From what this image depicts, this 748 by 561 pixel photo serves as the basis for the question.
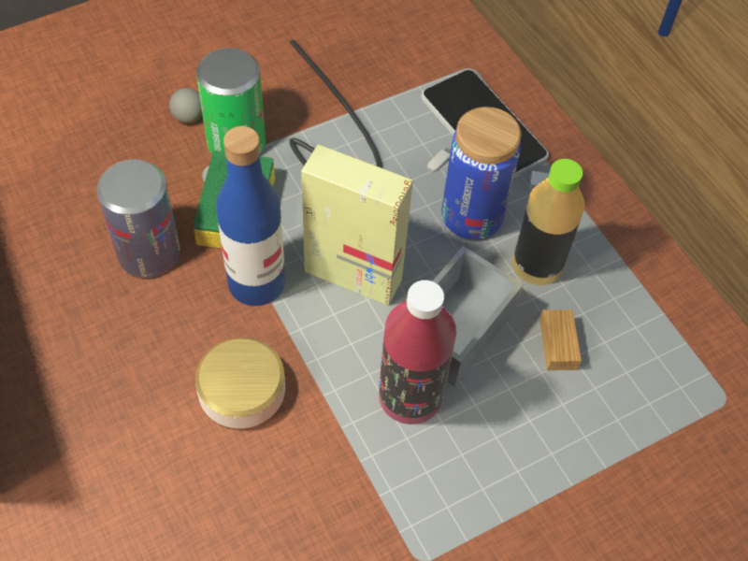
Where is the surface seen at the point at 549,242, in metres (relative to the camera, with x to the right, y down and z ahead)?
(0.174, -0.038, 1.041)

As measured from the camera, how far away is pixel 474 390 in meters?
1.042

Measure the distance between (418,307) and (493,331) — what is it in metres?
0.201

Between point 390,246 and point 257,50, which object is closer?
point 390,246

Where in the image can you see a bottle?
(550, 224)

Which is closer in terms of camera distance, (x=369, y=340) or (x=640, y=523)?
(x=640, y=523)

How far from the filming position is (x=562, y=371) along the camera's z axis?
3.466 ft

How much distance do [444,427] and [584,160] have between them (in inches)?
14.84

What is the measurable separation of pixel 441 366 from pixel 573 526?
0.201 meters

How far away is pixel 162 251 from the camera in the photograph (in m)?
1.065

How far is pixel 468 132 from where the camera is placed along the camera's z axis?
1027 mm

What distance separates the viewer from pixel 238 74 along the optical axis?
108.8cm

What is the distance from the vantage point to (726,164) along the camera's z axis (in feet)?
7.471

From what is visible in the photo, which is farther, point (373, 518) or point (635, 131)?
point (635, 131)

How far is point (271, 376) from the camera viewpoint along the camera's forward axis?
100.3cm

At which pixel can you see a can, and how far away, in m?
[139, 217], 1.003 m

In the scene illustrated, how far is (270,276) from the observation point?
104.5 centimetres

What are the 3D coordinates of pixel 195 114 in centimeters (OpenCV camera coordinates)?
(-20.1, -18.8, 118.6)

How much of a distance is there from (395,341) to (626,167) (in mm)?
1481
